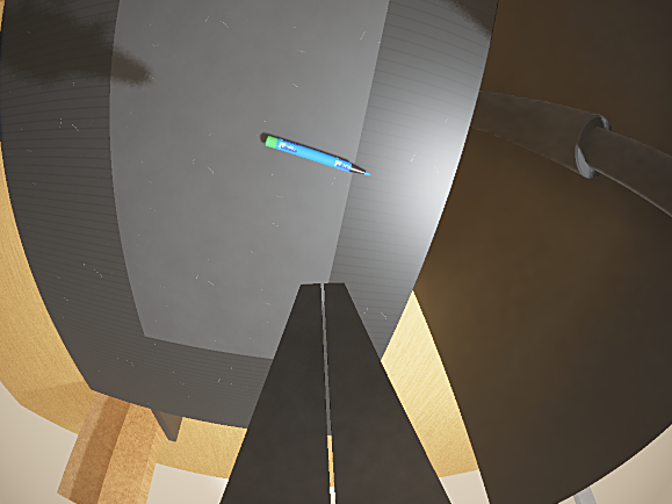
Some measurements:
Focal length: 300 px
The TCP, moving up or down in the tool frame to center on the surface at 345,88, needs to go 6.5 centimetres up.
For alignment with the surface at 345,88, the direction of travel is right.
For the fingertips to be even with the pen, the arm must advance 20.7 centimetres.
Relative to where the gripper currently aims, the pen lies 0.5 centimetres left and 0.0 centimetres up.
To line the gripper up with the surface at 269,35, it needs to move 4.4 centimetres left.
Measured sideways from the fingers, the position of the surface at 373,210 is 6.1 centimetres right.
